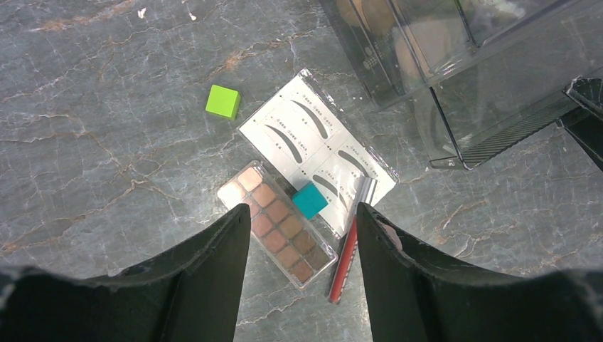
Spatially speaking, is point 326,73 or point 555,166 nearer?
point 326,73

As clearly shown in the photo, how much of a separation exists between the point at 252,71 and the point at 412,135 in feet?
0.585

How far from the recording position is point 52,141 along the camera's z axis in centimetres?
28.5

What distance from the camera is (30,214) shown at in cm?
28.3

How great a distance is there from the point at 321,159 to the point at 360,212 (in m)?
0.178

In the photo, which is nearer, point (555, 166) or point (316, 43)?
point (316, 43)

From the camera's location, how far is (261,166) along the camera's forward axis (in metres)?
0.306

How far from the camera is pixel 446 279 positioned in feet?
0.197

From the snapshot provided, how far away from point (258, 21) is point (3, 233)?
12.26 inches

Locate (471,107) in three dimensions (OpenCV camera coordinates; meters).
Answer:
(0.181, -0.070, 0.333)

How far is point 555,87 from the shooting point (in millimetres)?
345

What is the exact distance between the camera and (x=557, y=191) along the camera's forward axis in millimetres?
346

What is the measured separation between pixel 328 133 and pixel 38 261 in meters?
0.301

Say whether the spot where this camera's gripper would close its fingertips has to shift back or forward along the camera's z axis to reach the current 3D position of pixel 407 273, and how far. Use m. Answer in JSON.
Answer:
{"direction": "back", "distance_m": 0.074}

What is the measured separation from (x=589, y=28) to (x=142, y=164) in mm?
508

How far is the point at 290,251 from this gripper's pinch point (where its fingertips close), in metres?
0.171

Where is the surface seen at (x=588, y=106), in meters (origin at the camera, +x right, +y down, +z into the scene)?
(0.208, -0.048, 0.224)

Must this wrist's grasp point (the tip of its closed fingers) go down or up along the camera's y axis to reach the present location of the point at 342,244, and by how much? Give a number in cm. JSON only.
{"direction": "down", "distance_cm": 5.5}

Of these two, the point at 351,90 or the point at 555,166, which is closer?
the point at 351,90

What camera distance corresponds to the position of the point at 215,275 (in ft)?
0.296

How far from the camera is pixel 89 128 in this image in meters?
0.289

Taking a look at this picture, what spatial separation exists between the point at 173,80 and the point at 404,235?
277 millimetres

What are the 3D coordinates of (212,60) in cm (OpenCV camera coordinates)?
(-9.2, -10.9, 30.1)

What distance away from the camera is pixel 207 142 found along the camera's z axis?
0.301m

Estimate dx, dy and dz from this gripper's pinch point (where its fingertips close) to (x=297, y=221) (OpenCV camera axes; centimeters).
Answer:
(-0.7, 3.1, 15.9)
